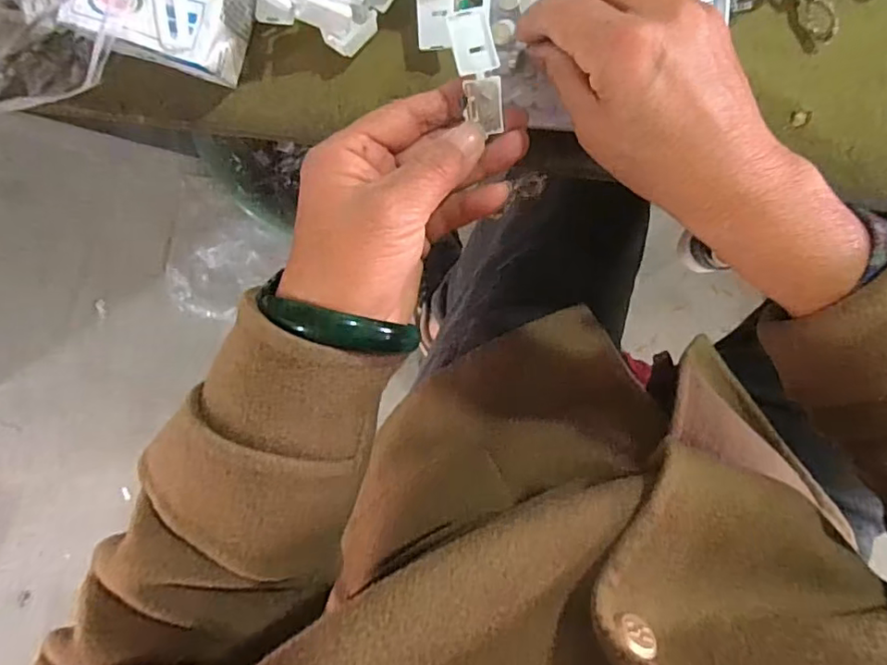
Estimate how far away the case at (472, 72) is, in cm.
25.8
